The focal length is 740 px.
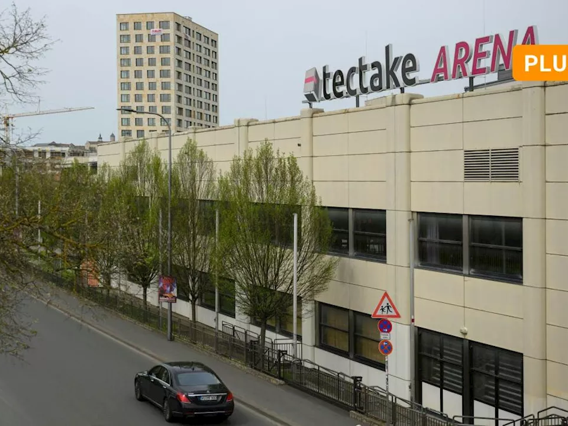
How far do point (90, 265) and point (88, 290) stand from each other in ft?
9.14

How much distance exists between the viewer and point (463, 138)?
69.2ft

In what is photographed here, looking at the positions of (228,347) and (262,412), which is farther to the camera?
(228,347)

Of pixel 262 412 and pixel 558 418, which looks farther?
pixel 262 412

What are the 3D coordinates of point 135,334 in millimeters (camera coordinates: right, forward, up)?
(-6866, 34213, -5610)

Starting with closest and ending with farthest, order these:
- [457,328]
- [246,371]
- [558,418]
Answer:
[558,418]
[457,328]
[246,371]

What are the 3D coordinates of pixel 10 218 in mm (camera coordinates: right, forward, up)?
(-3465, 9388, -71)

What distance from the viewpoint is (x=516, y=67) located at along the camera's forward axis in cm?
2111

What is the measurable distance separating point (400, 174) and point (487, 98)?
3.94 metres

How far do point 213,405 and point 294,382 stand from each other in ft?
17.3

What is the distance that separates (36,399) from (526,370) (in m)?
14.3

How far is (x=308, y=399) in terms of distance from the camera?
2322cm

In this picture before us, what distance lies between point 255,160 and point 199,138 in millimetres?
10489

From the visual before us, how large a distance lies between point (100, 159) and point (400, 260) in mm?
33607

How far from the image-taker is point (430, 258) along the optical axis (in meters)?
22.7

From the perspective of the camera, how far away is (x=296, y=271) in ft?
82.5

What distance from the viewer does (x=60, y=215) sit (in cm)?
1011

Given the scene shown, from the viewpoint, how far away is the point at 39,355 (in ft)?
95.3

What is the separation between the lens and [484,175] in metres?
20.5

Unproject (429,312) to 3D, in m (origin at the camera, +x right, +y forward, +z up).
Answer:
(4.41, 22.43, -3.00)

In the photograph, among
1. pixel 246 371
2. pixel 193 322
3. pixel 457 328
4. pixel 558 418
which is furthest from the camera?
pixel 193 322

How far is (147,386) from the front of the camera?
2214 centimetres

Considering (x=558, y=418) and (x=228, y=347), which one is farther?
(x=228, y=347)
